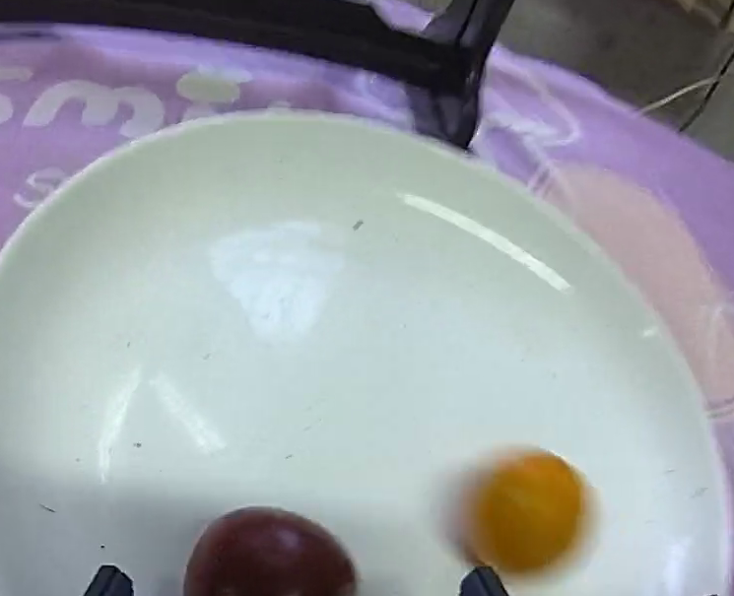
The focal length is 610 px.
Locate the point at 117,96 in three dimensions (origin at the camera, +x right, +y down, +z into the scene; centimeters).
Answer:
(-11.2, -10.0, 25.9)

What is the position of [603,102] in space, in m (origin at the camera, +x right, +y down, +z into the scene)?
(0.183, -0.158, 0.431)

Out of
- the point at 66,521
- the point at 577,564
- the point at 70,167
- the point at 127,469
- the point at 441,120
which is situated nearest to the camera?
the point at 66,521

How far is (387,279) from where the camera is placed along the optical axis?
0.234m

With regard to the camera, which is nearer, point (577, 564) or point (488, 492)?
point (488, 492)

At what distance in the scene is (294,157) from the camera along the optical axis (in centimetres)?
23.6

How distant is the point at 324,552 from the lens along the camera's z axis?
0.121 metres

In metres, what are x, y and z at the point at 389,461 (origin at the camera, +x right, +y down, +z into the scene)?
(0.007, 0.050, 0.183)

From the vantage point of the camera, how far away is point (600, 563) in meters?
0.183

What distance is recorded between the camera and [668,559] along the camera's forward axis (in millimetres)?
182

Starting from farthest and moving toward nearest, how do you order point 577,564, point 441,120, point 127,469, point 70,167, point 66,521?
1. point 441,120
2. point 70,167
3. point 577,564
4. point 127,469
5. point 66,521

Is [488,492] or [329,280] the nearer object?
[488,492]

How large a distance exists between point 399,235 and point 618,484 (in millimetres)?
130

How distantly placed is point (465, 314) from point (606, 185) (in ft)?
0.564

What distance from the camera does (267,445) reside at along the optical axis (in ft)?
0.564

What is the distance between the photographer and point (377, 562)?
0.159 meters

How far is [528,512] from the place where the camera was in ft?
0.501

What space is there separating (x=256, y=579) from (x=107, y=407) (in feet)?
0.254

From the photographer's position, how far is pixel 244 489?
160 millimetres

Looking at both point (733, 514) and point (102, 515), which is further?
point (733, 514)

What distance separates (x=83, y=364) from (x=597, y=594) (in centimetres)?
18.0

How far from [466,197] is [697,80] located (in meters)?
0.945

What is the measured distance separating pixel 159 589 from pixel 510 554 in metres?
0.096
